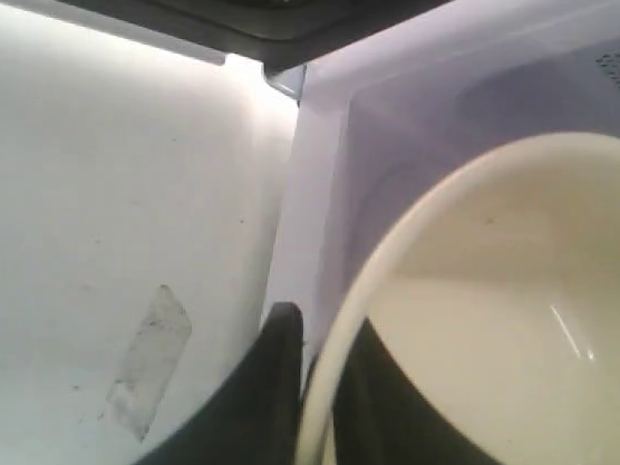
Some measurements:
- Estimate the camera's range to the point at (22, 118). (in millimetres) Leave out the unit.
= 183
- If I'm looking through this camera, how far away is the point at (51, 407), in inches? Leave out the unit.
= 7
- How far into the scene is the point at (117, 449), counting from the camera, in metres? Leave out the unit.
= 0.19
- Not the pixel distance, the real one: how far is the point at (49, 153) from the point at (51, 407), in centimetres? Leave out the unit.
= 8
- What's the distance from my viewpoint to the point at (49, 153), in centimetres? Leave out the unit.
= 19
